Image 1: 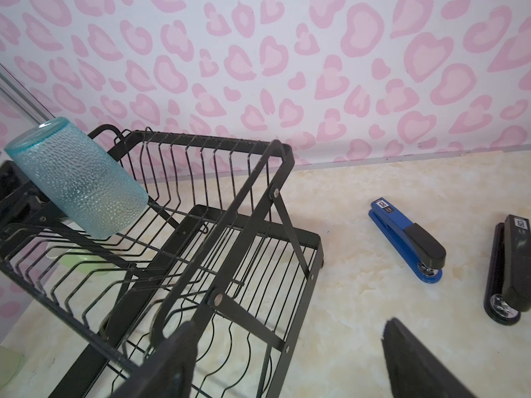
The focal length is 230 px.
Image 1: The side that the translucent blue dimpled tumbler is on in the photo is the left.
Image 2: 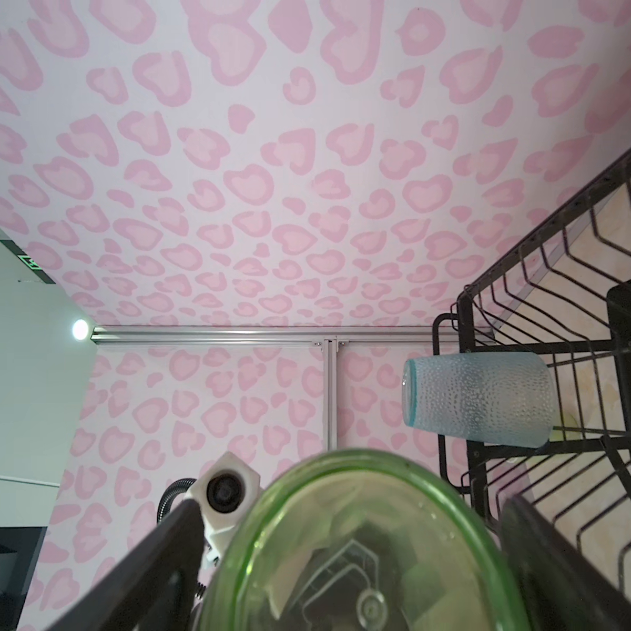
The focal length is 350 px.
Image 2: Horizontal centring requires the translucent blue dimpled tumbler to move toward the left.
